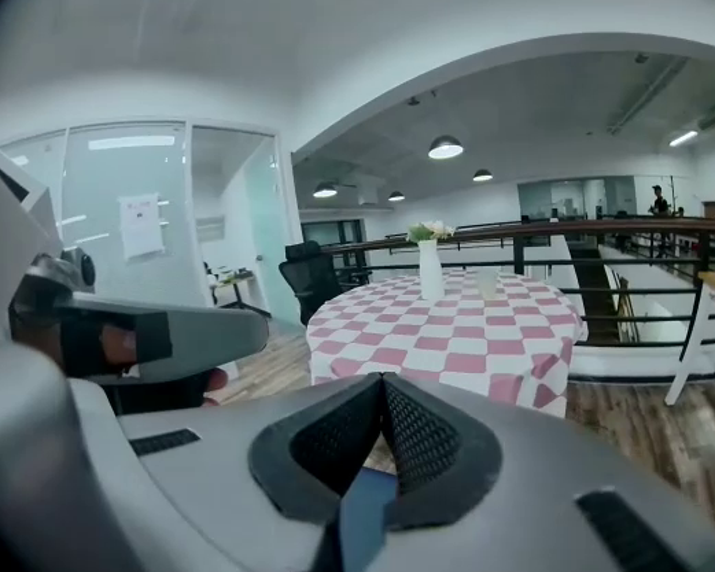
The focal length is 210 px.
Input: What is the depth value of the surface at (491, 118)?
Output: The depth is 9.4 feet.
Input: Would the surface at (198, 283) be more than 11 feet from the camera in this shot? Return a boolean.
Output: false
Input: Say whether the surface at (341, 169) is located less than 10 feet from the camera that shot this. Return a boolean.
Output: false
Input: Report the depth value at the surface at (500, 168).
Output: Its depth is about 14.2 feet.
